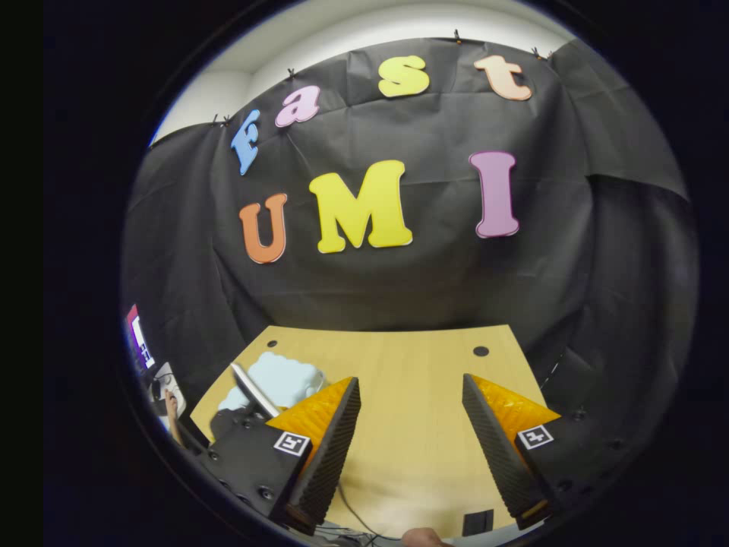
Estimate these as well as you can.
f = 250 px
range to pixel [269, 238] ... 95.1cm
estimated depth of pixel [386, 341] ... 91.0cm
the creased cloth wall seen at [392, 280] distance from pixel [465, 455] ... 67.5cm
